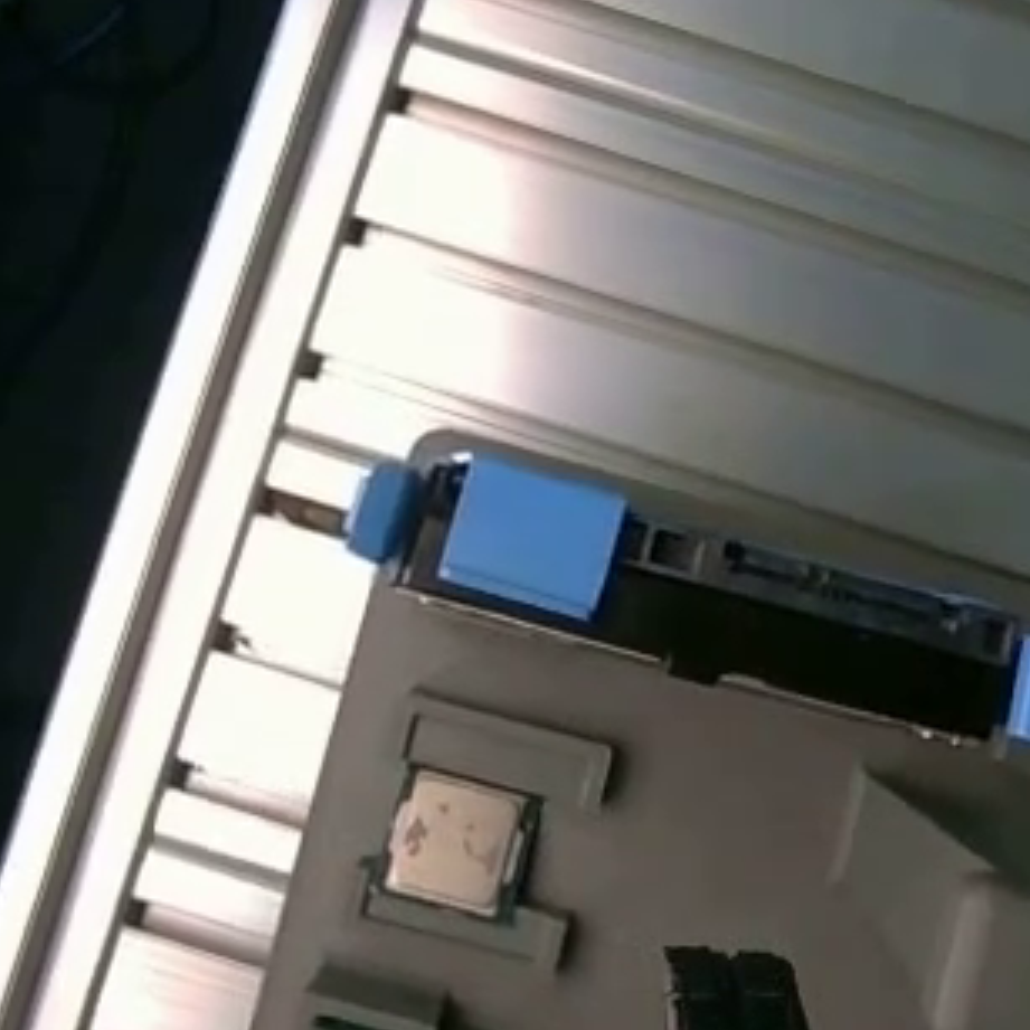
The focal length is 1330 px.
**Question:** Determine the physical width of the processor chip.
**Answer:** Close to 0.035 m.

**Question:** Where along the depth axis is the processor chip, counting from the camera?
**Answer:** Close to 0.351 m.

